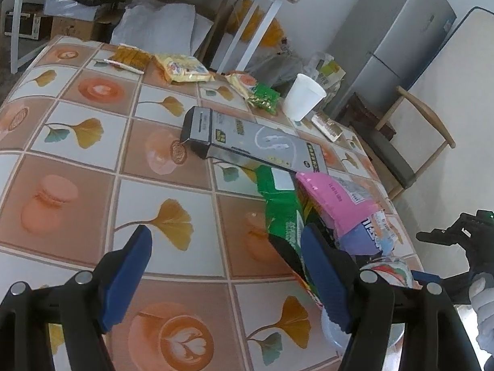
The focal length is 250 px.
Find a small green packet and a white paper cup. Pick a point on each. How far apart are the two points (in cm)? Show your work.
Small green packet: at (264, 96), depth ≈ 43.9 cm
White paper cup: at (302, 96), depth ≈ 46.6 cm
Difference in the image plane ≈ 8.2 cm
Depth difference = 46.6 − 43.9 = 2.7 cm
Distance = √(difference in the image plane² + depth difference²) = √(8.2² + 2.7²) = 8.6 cm
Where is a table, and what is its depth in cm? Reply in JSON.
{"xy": [72, 159], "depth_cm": 20.2}
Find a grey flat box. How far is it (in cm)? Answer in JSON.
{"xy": [249, 139], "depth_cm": 31.4}
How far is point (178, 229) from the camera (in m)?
0.21
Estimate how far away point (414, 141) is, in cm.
137.0
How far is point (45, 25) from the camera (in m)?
1.08
